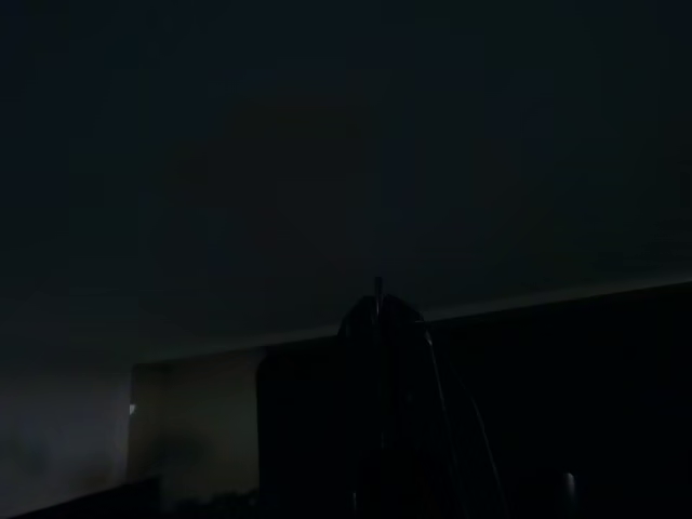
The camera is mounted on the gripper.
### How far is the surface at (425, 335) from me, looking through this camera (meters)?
approx. 0.080m

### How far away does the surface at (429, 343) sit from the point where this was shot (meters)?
approx. 0.079m

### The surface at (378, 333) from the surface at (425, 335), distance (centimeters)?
approx. 1.1cm

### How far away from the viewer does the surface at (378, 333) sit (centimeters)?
approx. 8.8cm

